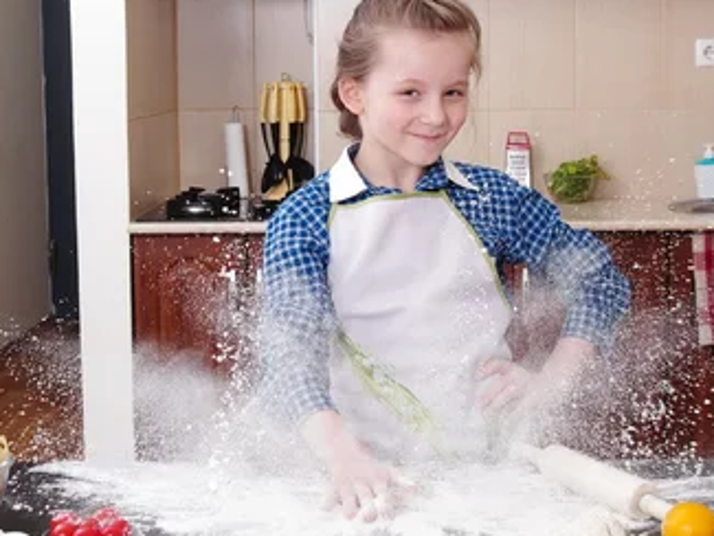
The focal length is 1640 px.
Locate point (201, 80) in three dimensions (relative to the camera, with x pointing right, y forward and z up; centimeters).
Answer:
(-46, 487, 56)

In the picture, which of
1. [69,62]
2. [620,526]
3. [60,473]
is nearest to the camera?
[620,526]

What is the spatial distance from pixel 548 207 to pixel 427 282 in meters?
0.24

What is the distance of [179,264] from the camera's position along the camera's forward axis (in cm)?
431

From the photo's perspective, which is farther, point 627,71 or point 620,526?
point 627,71

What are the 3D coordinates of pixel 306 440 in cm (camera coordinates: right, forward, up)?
(-6, 198, -21)

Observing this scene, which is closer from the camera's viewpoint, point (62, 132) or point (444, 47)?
point (444, 47)

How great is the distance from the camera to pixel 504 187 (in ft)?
8.05

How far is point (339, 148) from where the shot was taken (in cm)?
472

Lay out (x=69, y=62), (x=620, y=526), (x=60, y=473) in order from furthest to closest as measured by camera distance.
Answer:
(x=69, y=62) > (x=60, y=473) > (x=620, y=526)

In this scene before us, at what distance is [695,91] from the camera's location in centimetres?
472

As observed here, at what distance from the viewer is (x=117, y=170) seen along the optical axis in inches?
171

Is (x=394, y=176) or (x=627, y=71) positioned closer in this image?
(x=394, y=176)

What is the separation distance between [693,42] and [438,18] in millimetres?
2691

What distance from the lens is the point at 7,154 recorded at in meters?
6.96

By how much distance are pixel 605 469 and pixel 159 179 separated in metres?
3.03

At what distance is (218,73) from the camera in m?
4.86

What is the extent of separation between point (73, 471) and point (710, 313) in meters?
2.51

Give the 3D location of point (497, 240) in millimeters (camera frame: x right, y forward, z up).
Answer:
(209, 2435, 41)

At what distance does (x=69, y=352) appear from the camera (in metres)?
6.61

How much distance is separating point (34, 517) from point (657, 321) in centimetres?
269

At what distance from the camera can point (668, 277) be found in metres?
4.22

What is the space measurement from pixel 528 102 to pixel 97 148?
49.2 inches
